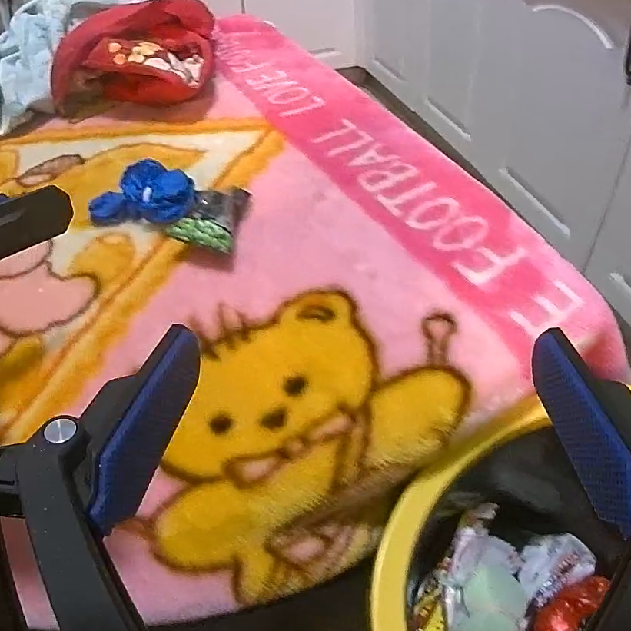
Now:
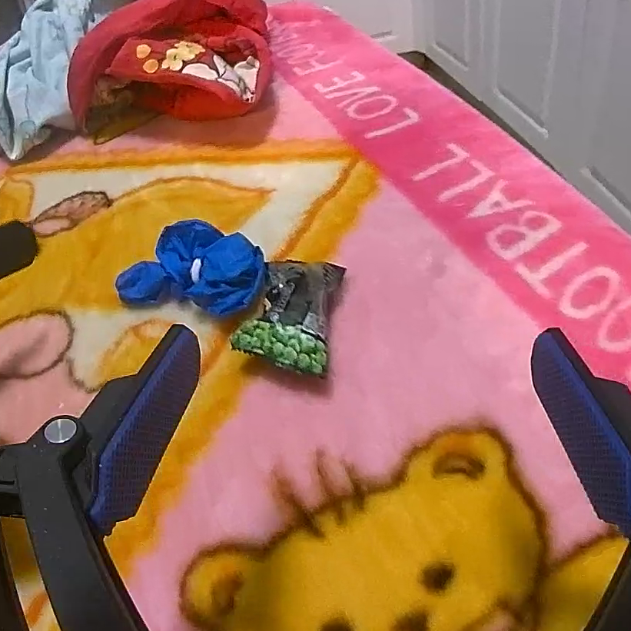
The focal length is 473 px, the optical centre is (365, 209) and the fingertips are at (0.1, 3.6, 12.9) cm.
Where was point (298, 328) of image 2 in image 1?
[212, 222]
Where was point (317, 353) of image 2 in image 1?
[225, 239]
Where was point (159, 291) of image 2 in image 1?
[119, 211]
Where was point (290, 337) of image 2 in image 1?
[206, 227]
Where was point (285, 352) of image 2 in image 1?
[203, 237]
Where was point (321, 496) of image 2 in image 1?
[219, 331]
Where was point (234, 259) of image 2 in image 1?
[174, 183]
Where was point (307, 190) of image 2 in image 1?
[232, 150]
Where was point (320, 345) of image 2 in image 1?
[227, 235]
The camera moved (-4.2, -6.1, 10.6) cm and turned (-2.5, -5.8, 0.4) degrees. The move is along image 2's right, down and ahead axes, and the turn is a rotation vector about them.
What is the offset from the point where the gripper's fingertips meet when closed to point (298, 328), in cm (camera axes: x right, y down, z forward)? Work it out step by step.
Same point in image 1: (212, 222)
Lens distortion: small
With the camera's turn undone = (212, 222) rotated by (2.5, 5.8, -0.4) degrees = (263, 202)
Disparity in y = 202 − 328 = -126 px
Pixels from centre = 202 − 209 = -7 px
Depth = (focal length × move down − pixels from centre × move ahead) ÷ disparity = (473 × (-6.1) − (-7) × 10.6) ÷ (-126) = (-2885.3 − (-74.2)) ÷ (-126) = -2811.1 ÷ (-126) = 22.3 cm
Right of the camera ≈ -3.3 cm
Down from the camera ≈ 5.8 cm
Offset = (right, down, depth) − fingertips = (-3.3, 5.8, 22.3) − (0.1, 3.6, 12.9) = (-3.4, 2.2, 9.4) cm
Is that point where the fingertips would close? no
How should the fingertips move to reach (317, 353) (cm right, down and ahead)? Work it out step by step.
Same point in image 1: (225, 239)
Lens distortion: small
With the camera's turn undone = (225, 239) rotated by (2.5, 5.8, -0.4) degrees = (276, 219)
Disparity in y = 219 − 353 = -134 px
Pixels from centre = 219 − 209 = 10 px
Depth = (focal length × move down − pixels from centre × move ahead) ÷ disparity = (473 × (-6.1) − 10 × 10.6) ÷ (-134) = (-2885.3 − 106) ÷ (-134) = -2991.3 ÷ (-134) = 22.3 cm
Right of the camera ≈ -2.4 cm
Down from the camera ≈ 7.1 cm
Offset = (right, down, depth) − fingertips = (-2.4, 7.1, 22.3) − (0.1, 3.6, 12.9) = (-2.5, 3.5, 9.4) cm
Is that point where the fingertips would close? no
